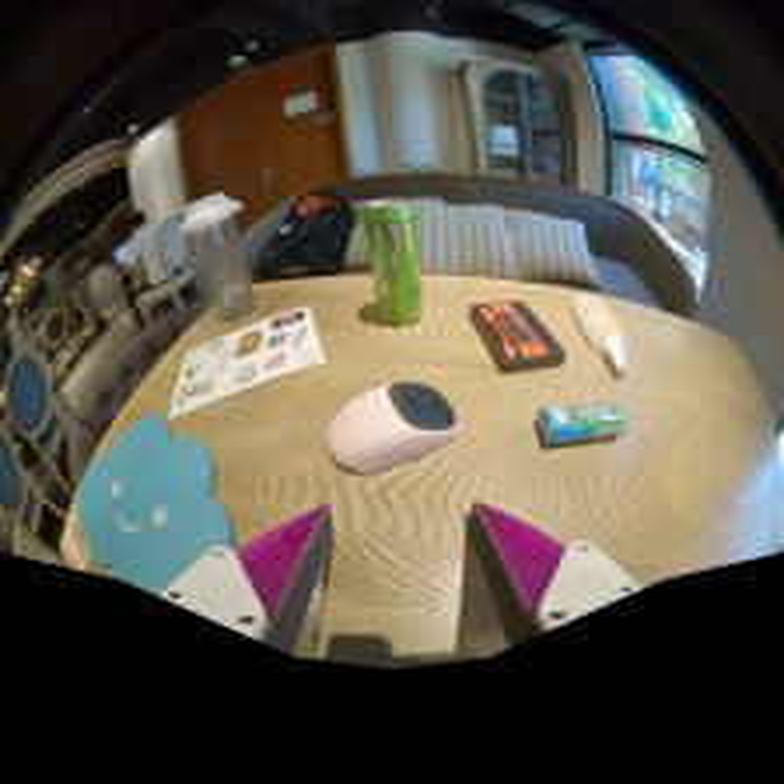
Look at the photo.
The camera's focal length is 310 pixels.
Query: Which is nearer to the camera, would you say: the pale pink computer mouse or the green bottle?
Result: That's the pale pink computer mouse.
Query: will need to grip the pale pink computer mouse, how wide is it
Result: I'd estimate 5.7 centimetres.
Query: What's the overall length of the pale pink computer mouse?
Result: Estimated 9.9 centimetres.
